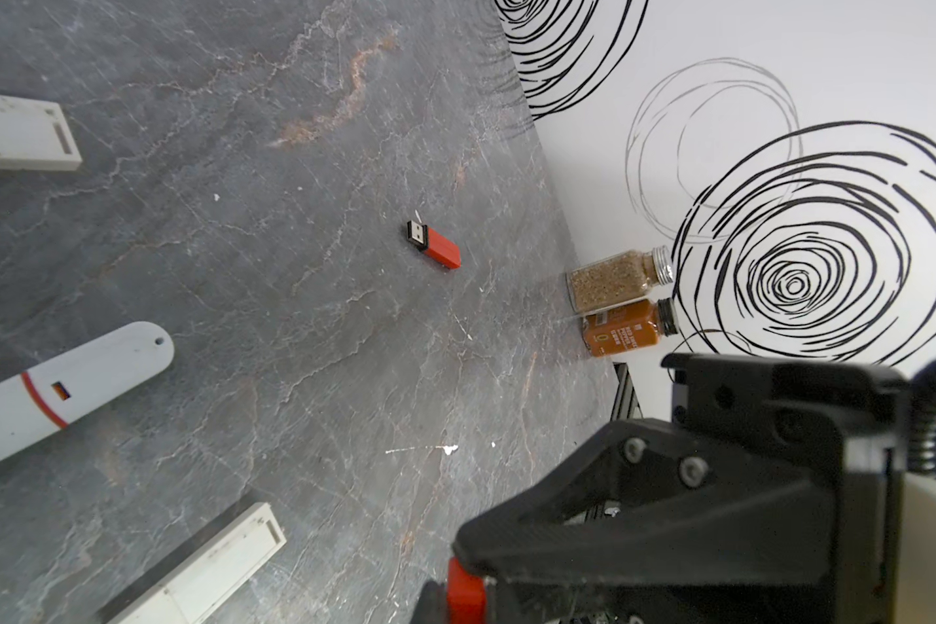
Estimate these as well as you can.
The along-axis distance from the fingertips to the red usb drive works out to 238 millimeters.
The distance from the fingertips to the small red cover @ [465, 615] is 9 millimeters.
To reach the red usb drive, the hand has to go left.
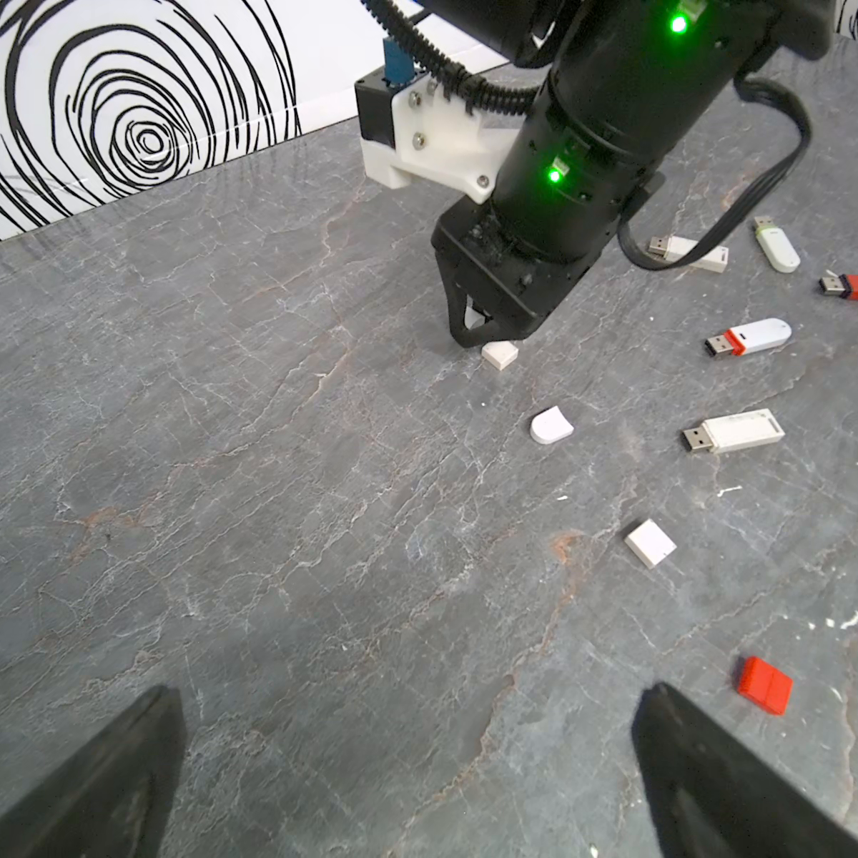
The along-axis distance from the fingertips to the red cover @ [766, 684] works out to 80 millimeters.
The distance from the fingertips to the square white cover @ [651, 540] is 195 millimeters.
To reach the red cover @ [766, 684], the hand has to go right.
